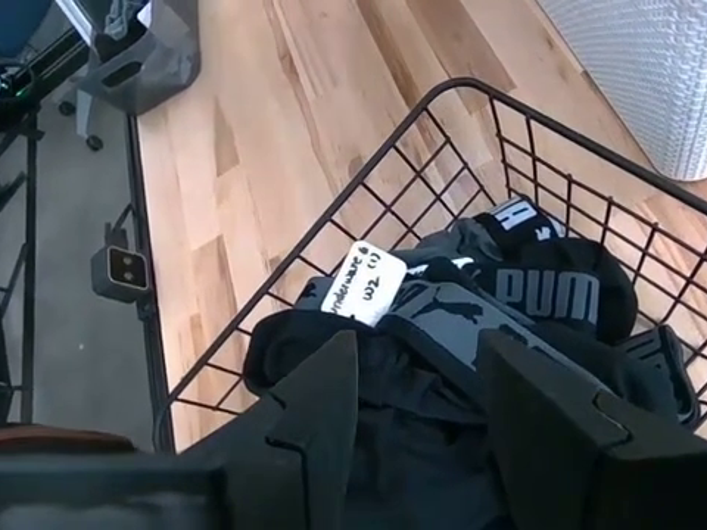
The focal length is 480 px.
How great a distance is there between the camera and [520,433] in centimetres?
7.8

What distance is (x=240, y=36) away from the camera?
579 mm

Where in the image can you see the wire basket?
[339, 206]

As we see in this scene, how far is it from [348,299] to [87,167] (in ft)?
8.101

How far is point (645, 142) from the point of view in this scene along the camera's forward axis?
0.986 feet

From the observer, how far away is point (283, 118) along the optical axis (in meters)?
0.499

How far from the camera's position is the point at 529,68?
382mm

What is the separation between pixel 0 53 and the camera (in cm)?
207.2

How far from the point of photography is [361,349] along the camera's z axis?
0.227 meters

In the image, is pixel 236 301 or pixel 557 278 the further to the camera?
pixel 236 301

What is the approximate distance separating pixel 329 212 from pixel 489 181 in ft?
0.508

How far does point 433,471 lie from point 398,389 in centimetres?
3.7

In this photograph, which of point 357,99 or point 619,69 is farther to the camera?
point 357,99

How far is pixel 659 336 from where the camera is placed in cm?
22.7

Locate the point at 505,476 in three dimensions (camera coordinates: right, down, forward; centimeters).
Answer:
(2.9, 3.9, 8.7)

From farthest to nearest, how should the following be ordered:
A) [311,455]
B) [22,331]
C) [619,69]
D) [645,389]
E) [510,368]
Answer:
[22,331] > [619,69] > [645,389] > [510,368] > [311,455]

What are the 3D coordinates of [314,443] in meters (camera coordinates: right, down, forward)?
(-0.005, 0.024, 0.063)

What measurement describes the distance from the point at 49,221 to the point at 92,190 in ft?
0.956
